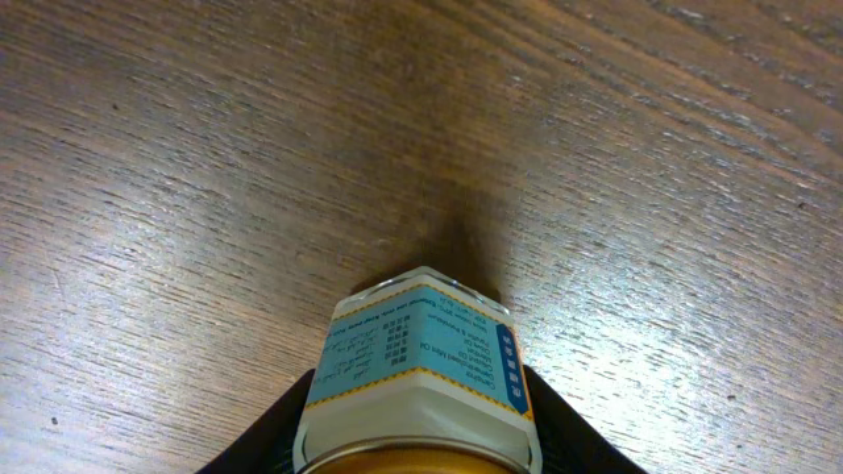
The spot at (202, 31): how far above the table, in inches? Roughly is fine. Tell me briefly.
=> Its height is 0 inches.
